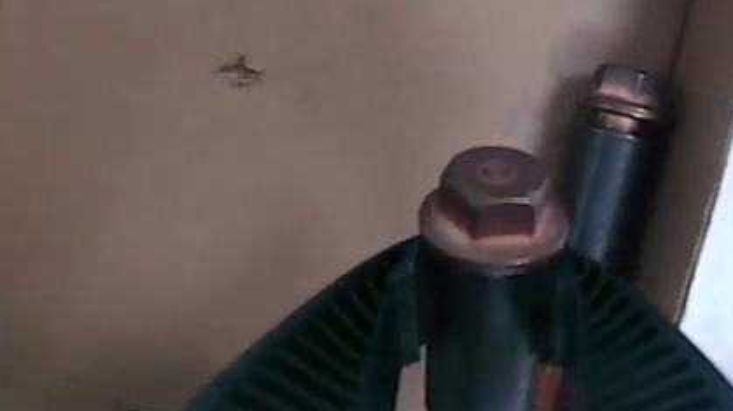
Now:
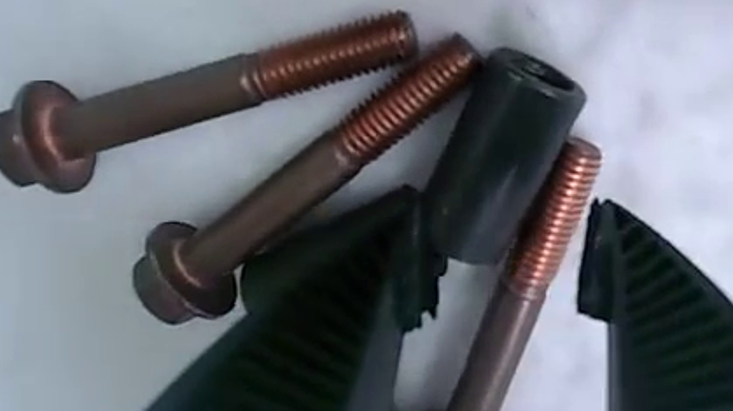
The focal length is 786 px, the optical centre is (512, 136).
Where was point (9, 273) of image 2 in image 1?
out of view
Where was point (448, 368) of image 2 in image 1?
out of view
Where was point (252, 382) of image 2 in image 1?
on the gripper
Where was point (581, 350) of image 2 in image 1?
out of view
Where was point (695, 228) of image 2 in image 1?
out of view
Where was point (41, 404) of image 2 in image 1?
out of view
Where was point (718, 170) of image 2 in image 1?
out of view
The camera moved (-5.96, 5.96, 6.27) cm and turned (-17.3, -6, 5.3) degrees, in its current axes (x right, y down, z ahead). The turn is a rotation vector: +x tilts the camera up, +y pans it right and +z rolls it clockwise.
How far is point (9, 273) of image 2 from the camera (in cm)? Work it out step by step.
Same point in image 1: out of view, so can't triangulate
Estimated depth ≈ 16.4 cm
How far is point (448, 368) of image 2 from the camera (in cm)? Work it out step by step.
Same point in image 1: out of view, so can't triangulate
Estimated depth ≈ 16.0 cm
